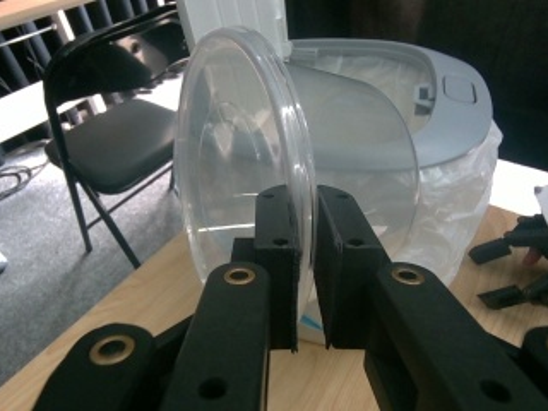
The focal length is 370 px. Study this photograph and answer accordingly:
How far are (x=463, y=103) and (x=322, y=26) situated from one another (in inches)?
51.10

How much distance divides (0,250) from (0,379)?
545 mm

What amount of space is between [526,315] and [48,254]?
4.718 feet

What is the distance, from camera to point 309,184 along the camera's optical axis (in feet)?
0.326

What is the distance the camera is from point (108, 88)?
32.08 inches

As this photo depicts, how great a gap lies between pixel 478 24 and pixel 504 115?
0.290 meters

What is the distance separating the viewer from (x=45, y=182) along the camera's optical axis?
1651 mm

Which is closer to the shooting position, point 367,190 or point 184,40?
point 367,190

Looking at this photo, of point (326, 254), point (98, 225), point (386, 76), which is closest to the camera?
point (326, 254)

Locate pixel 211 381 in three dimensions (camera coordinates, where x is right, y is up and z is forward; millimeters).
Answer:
(-8, -24, 50)

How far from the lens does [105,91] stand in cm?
81.6

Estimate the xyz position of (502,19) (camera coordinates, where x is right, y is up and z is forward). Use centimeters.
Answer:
(63.2, 51.4, 103.1)

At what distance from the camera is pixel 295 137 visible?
3.89 inches

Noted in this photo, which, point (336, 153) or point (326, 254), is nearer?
point (326, 254)

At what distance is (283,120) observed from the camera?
99 mm

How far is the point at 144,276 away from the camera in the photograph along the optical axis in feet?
1.550

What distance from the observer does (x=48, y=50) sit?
1.620m

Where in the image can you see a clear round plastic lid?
(242,161)
